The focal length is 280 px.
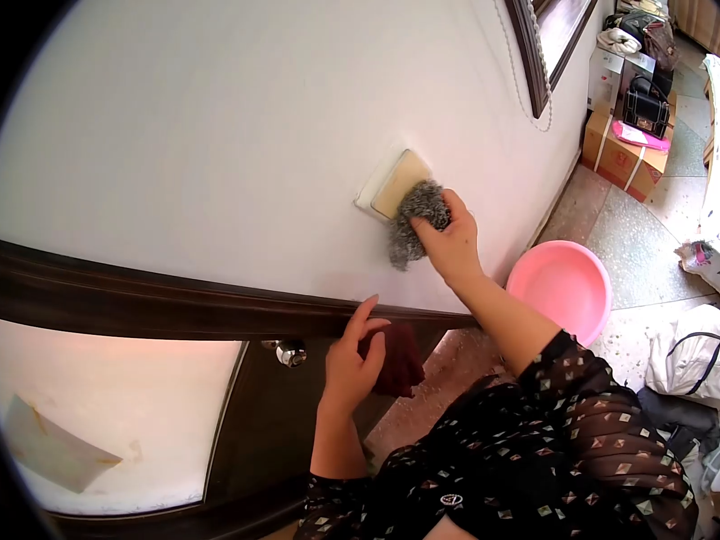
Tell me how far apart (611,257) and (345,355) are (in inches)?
47.37

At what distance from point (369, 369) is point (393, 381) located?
0.128ft

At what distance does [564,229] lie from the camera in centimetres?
95.9

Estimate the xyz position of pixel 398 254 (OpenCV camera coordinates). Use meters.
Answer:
(0.044, -0.017, 0.314)

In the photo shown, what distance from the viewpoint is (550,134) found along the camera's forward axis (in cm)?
53.1

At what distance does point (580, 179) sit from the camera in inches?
36.86

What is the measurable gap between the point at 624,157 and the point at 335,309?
1.188 metres

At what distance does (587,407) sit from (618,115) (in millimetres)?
1185

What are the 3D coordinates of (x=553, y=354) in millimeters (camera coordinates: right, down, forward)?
(189, 83, 215)

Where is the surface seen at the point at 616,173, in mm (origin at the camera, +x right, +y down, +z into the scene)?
(1079, -446, 750)

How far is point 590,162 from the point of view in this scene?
2.842 feet

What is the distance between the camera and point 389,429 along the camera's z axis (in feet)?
4.334

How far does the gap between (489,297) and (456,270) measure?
4.5 cm

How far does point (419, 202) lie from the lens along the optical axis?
28.2 cm

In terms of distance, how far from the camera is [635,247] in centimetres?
74.7

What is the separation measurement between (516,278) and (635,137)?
786 millimetres

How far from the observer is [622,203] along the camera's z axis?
0.800m

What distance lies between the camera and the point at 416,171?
0.951 ft
